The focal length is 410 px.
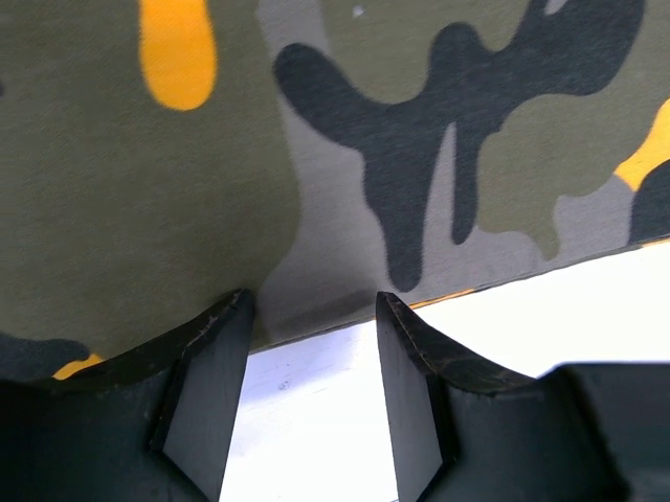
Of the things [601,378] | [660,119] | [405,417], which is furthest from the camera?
[660,119]

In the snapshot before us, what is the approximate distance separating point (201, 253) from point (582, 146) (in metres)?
0.15

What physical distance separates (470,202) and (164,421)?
0.13 meters

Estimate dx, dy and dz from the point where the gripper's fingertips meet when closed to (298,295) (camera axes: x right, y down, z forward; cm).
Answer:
(-0.6, -0.1, 1.0)

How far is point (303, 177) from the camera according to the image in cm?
13.9

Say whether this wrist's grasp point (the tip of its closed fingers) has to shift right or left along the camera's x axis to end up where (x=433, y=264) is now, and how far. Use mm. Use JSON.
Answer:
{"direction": "right", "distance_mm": 47}

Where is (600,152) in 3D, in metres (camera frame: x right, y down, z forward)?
(0.103, -0.039, 0.153)

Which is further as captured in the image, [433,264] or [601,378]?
[433,264]

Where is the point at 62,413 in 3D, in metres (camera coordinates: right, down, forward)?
(-0.031, 0.019, 0.048)

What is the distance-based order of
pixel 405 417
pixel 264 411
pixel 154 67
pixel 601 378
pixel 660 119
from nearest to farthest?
pixel 601 378
pixel 405 417
pixel 154 67
pixel 660 119
pixel 264 411

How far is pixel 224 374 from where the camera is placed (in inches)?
4.39

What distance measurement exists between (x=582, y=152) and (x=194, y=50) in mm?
139

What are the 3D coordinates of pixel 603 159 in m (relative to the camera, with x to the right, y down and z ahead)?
(0.104, -0.036, 0.153)

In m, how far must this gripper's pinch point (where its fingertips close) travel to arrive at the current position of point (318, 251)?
0.02

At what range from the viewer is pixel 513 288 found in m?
0.17

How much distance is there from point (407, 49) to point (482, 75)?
2.8 centimetres

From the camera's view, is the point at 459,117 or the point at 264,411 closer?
the point at 459,117

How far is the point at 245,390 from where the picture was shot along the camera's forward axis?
0.586 feet

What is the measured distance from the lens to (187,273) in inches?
5.87

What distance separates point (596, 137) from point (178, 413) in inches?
6.50

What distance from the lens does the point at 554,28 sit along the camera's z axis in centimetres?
12.7

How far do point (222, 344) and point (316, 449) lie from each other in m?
0.13

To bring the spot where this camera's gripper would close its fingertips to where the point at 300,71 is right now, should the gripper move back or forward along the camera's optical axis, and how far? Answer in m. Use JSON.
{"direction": "back", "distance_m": 0.027}

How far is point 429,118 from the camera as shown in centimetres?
13.7

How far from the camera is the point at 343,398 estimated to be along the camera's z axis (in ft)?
0.64

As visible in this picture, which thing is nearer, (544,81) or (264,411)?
(544,81)

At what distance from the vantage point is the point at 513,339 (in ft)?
0.64
